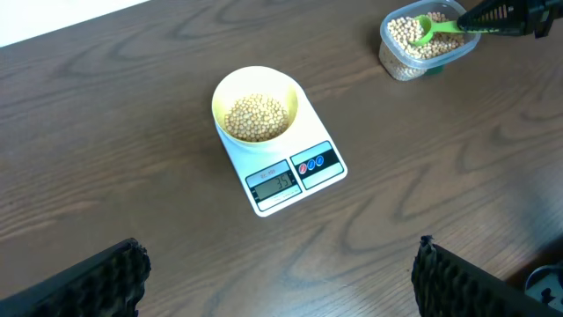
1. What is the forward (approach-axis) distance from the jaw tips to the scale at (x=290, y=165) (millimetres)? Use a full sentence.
Along where the gripper points, the separation between its tips and the scale at (x=290, y=165) is 306 millimetres.
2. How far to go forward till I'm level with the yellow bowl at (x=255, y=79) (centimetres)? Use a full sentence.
The forward distance from the fingertips along the approach axis to the yellow bowl at (x=255, y=79) is 35.3 centimetres.
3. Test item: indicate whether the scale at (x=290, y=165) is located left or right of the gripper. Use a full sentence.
The lateral correction needed for the scale at (x=290, y=165) is to the right.
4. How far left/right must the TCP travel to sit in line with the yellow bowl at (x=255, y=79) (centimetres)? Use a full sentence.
The left/right displacement of the yellow bowl at (x=255, y=79) relative to the tool tip is 4.1 centimetres to the left.
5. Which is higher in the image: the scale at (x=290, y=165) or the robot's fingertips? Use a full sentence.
In the image, the scale at (x=290, y=165) appears higher than the robot's fingertips.
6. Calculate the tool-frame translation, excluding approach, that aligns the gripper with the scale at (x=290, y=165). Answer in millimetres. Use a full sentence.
To center the scale at (x=290, y=165) on the tool axis, the gripper moves 10 millimetres to the right and 124 millimetres down.
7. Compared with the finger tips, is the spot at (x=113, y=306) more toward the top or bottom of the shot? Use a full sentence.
The spot at (x=113, y=306) is closer to the bottom edge than the finger tips.
